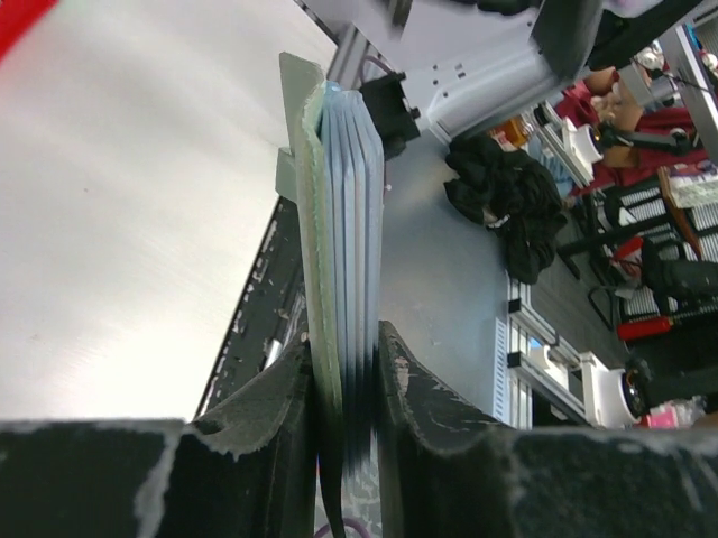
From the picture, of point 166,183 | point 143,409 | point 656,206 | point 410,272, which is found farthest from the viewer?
point 656,206

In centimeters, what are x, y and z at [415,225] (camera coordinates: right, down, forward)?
(9.0, -6.9, 77.8)

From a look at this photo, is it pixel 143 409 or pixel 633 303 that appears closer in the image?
pixel 143 409

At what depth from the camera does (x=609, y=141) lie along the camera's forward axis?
58.32 inches

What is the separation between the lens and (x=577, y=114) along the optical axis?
1.63 meters

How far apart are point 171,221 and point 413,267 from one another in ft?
1.25

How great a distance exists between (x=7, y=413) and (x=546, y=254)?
3.064 ft

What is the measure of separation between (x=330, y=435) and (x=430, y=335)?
0.62 meters

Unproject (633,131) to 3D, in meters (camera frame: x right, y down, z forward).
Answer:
(0.847, -0.424, 1.499)

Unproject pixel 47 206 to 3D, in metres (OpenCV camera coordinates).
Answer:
(-0.254, -0.051, 0.391)

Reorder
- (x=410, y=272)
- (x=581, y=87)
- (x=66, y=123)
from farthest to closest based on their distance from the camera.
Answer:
(x=581, y=87), (x=410, y=272), (x=66, y=123)

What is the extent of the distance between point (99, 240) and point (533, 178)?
31.14 inches

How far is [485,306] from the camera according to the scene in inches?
33.82

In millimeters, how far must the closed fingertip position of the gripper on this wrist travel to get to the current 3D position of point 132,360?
320

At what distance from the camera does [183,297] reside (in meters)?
0.45

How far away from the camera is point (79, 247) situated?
1.311 feet

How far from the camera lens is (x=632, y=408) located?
0.96 meters

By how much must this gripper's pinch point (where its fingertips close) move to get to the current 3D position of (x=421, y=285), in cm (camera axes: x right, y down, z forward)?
(9.8, 0.6, 58.8)

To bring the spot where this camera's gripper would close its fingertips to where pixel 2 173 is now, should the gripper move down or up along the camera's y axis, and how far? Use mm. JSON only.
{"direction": "up", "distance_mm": 94}

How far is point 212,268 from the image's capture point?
1.593 feet

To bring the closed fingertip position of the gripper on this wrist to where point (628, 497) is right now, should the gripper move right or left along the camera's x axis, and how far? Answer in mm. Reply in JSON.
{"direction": "right", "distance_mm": 21}

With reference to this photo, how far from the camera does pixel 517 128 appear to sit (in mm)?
953

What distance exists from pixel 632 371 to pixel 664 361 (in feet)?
12.52

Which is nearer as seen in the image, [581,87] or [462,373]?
[462,373]

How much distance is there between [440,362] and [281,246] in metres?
0.31

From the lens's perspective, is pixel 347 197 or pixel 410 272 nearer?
pixel 347 197

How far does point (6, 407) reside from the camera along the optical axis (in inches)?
13.07
